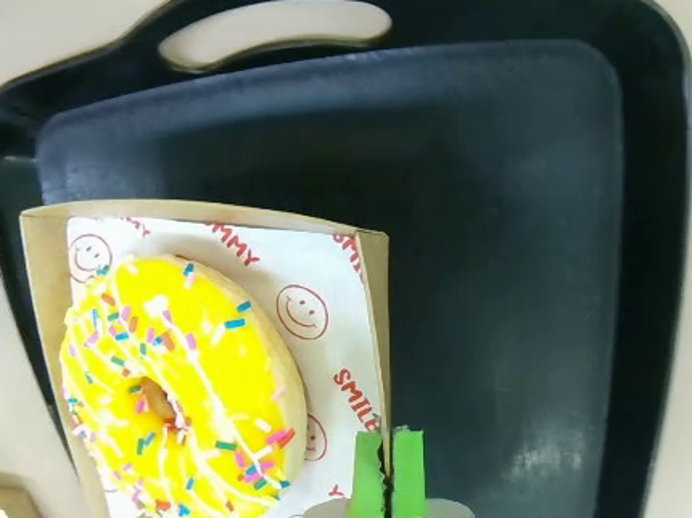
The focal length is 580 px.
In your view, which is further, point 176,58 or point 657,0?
point 176,58

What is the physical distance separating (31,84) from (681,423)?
324 millimetres

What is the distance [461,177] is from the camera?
214mm

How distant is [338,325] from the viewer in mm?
148

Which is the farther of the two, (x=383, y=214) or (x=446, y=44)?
(x=383, y=214)

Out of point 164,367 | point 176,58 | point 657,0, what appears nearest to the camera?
point 164,367

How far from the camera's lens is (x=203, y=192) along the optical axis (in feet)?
0.766

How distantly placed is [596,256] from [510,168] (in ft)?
0.161

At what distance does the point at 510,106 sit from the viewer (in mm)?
202

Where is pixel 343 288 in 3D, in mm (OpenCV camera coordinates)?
(-1, 7, 145)

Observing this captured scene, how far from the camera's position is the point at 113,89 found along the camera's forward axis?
0.721 ft

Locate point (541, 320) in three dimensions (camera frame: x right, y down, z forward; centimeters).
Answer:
(7.9, 2.5, 22.7)

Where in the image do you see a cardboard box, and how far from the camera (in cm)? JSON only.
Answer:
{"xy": [42, 256], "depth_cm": 17.0}

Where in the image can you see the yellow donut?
(174, 394)

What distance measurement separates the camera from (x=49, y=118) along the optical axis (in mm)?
232

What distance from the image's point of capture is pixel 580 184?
20.7 centimetres

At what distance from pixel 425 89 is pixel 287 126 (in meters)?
0.054

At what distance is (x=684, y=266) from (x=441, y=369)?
0.357 feet

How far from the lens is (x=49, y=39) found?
0.222 m
